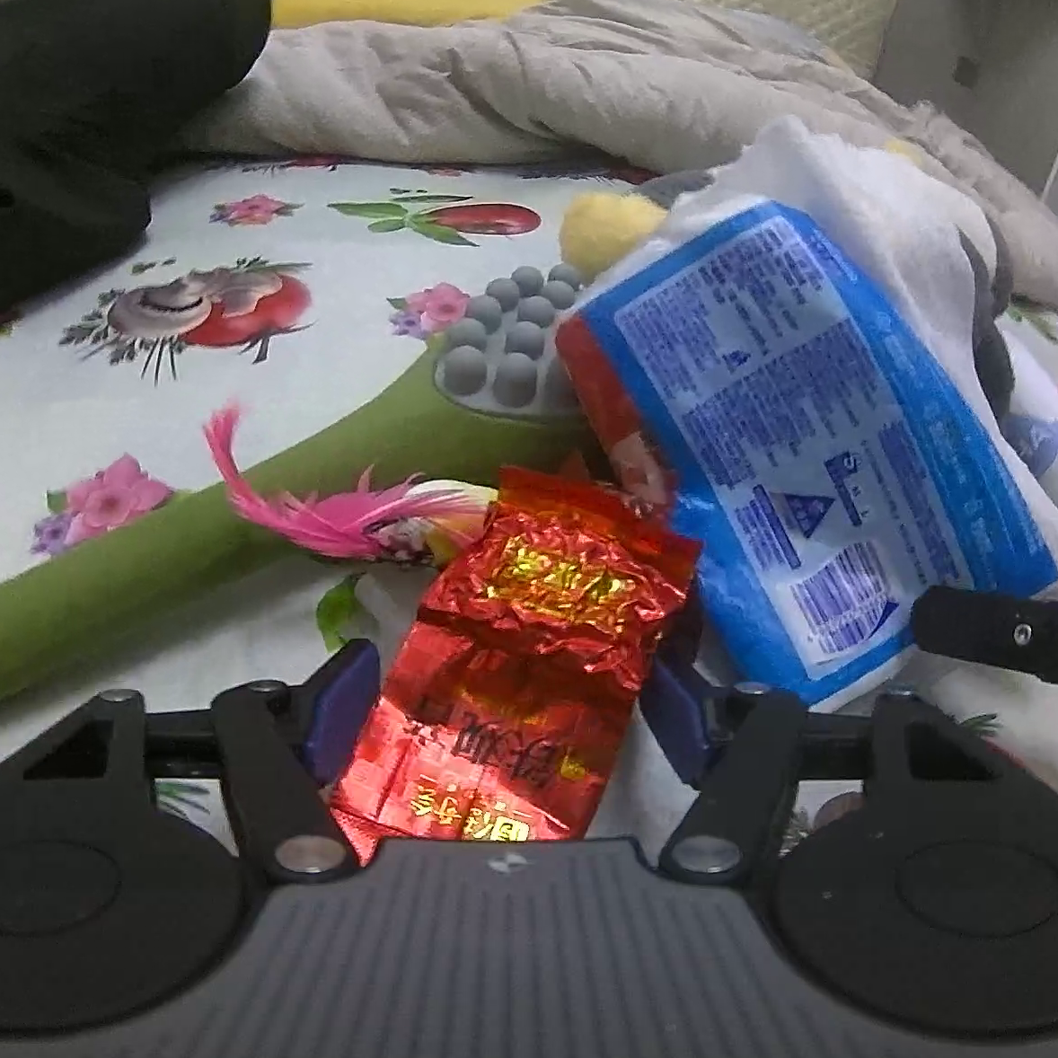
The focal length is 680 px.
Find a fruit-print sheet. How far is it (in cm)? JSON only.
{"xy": [19, 438], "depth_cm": 21.6}
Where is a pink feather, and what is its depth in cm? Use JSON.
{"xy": [341, 524], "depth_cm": 16.9}
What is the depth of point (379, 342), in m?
0.285
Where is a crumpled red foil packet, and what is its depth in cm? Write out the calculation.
Pixel: (513, 654)
Edge pixels: (405, 637), (624, 738)
Size in the image = sqrt((624 - 405)^2 + (738 - 637)^2) = 241 px
Physical size ≈ 5.3 cm
Distance = focal length * physical size / size in the image = 680 * 5.3 / 241 = 15.0 cm
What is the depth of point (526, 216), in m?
0.409
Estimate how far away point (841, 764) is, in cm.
8.6
